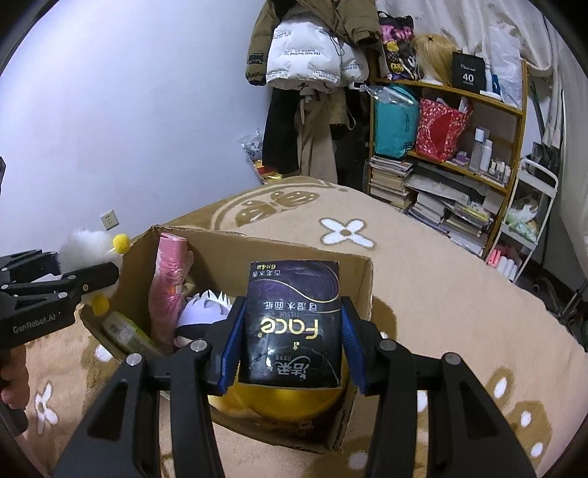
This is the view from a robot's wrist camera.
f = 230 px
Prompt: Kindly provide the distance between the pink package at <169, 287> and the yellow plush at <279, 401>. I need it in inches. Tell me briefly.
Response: I'd say 6.3 inches.

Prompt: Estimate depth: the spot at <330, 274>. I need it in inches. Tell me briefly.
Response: It's roughly 4.3 inches from the lens.

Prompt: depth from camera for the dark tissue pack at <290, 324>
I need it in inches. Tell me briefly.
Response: That's 3.7 inches.

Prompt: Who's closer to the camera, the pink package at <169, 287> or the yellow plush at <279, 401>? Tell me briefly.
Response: the yellow plush

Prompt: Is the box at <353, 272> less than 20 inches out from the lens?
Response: yes

